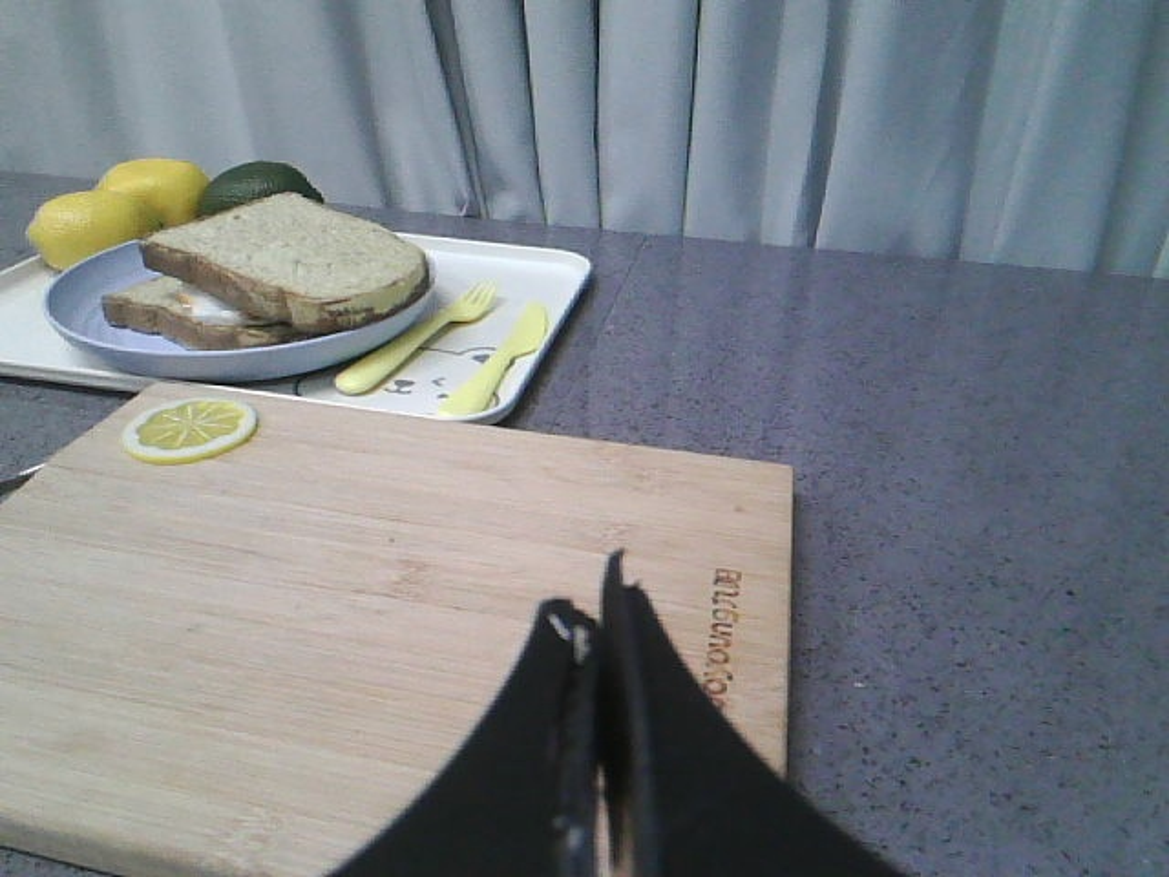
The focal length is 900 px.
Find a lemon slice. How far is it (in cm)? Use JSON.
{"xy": [189, 430], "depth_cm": 42.7}
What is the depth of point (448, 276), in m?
0.650
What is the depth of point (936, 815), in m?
0.279
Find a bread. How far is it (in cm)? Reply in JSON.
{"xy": [311, 265], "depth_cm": 50.8}
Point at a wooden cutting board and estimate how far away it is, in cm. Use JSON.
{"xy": [262, 634], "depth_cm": 31.8}
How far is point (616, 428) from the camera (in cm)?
47.7
